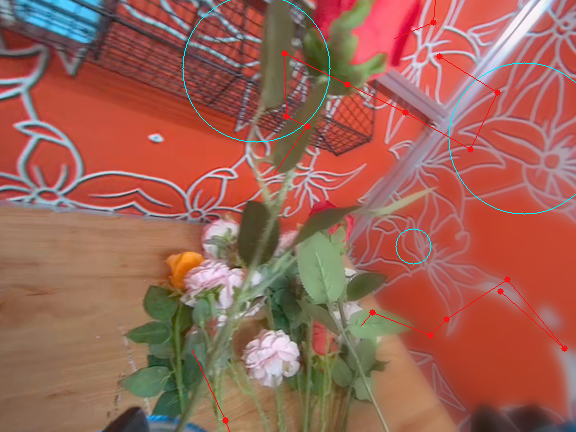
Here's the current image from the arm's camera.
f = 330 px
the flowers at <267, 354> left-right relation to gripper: left
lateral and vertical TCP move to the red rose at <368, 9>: right: 3 cm and up: 11 cm
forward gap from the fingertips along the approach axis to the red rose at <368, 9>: 12 cm
